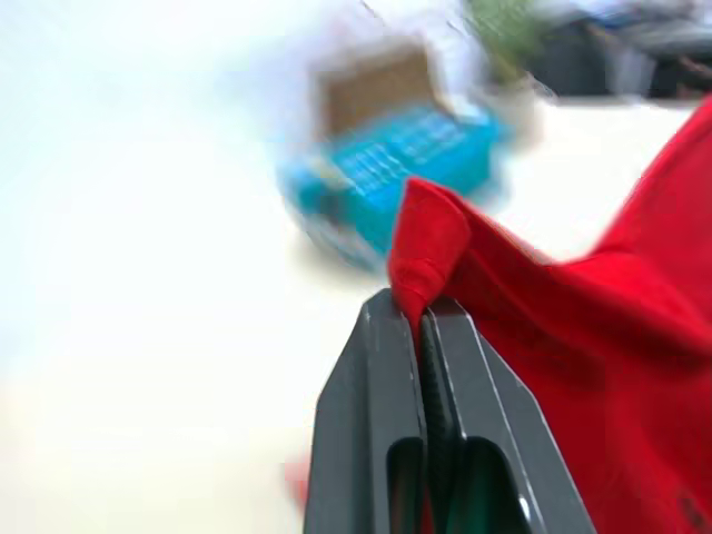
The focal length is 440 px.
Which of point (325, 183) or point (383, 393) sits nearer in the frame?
point (383, 393)

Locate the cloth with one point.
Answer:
(523, 322)

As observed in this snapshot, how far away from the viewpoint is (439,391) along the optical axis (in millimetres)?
65

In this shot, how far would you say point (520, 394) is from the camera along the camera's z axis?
0.064 m

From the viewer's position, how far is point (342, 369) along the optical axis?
0.069 m

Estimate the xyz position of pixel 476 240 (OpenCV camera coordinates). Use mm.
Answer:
(26, -5, 94)

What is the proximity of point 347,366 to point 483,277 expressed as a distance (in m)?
0.041

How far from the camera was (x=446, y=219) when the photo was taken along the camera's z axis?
8.8cm

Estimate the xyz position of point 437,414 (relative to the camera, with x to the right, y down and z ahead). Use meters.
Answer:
(0.012, 0.022, 0.064)

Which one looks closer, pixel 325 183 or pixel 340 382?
pixel 340 382

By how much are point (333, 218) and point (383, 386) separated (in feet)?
1.242

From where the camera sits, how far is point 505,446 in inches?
2.27

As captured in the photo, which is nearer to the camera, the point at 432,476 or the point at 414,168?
the point at 432,476

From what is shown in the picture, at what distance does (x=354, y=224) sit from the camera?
1.370 ft

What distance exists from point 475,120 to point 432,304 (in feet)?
1.541

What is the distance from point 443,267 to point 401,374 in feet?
0.087

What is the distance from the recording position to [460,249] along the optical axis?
0.288ft

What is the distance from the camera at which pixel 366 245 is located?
1.387ft
